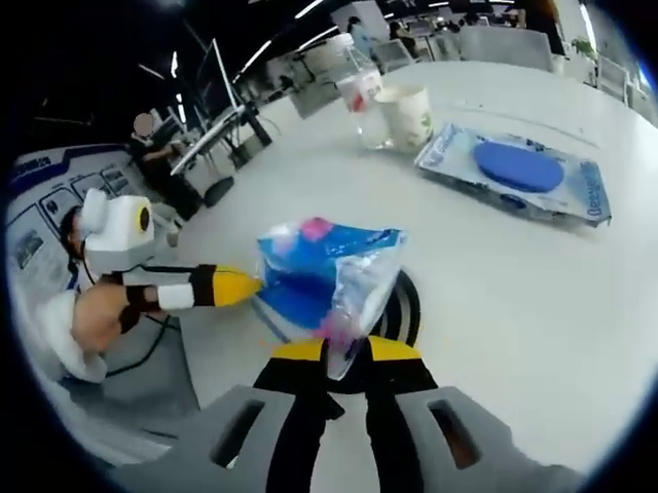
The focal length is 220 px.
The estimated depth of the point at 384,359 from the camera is 3.1 inches.
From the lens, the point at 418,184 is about 8.5 inches away.
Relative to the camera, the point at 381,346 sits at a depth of 3.5 inches.
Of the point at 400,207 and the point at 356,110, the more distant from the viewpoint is the point at 356,110.
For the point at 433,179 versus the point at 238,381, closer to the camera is the point at 238,381.
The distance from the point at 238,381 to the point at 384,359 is 6.1 inches.
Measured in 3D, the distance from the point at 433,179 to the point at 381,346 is 7.3 inches.
